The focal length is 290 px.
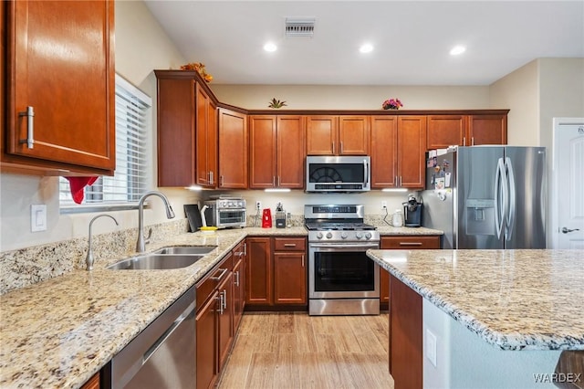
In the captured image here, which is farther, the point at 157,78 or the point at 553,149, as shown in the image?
the point at 553,149

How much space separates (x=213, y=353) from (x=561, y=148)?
399 centimetres

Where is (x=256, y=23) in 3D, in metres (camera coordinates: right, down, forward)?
(-0.31, -1.52, 2.54)

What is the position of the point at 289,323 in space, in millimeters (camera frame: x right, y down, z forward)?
(-24, 1358, 3008)

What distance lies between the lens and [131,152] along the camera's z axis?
7.34ft

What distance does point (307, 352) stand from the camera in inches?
96.4

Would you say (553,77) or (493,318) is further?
(553,77)

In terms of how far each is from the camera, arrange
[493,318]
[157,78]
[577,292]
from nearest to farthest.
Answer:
[493,318] < [577,292] < [157,78]

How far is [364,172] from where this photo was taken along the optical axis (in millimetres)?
3545

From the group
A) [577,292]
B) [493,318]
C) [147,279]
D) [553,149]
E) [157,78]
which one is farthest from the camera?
[553,149]

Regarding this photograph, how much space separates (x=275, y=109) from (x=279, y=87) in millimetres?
458

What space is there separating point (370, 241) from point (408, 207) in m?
0.84

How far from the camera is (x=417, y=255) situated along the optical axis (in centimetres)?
166

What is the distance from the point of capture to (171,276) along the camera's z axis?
1374 millimetres

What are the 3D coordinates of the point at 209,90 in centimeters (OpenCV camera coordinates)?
(-85, -106, 293)

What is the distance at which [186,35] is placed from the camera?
107 inches

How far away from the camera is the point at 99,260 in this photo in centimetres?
167

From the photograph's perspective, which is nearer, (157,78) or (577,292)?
(577,292)

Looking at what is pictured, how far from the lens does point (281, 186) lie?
361 cm

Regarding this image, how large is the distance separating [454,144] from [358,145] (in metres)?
1.20

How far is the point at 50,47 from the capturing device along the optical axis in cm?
91

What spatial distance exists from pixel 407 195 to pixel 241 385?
9.93 feet

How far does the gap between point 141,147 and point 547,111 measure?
4.15 meters
